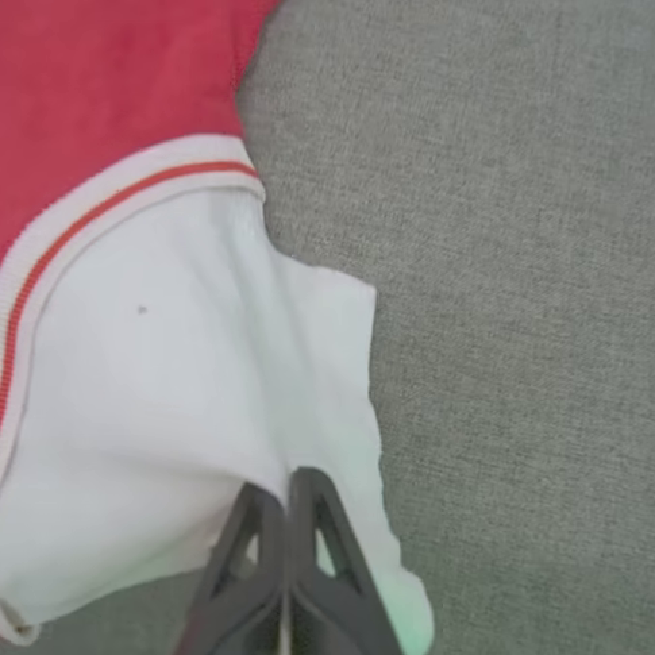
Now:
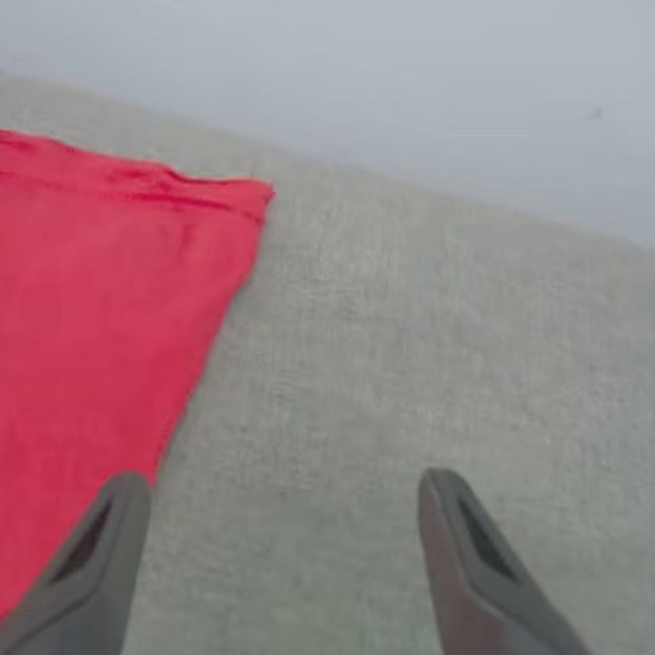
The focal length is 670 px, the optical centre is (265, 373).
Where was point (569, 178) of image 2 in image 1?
out of view
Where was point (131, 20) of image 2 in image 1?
out of view
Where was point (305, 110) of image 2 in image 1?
out of view
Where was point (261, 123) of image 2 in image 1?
out of view
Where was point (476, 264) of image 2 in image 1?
out of view
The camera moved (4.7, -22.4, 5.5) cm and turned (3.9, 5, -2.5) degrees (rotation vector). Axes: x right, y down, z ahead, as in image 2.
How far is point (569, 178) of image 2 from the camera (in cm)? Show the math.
Same point in image 1: out of view, so can't triangulate
Depth: about 41.9 cm
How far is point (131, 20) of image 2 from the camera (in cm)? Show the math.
Same point in image 1: out of view, so can't triangulate
Depth: about 38.8 cm
